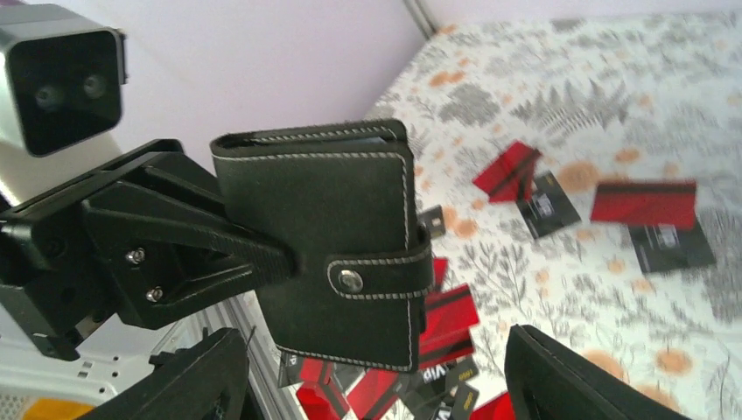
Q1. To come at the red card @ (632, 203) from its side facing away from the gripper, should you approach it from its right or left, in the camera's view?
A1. Right.

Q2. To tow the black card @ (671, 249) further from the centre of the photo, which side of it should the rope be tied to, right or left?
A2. Right.

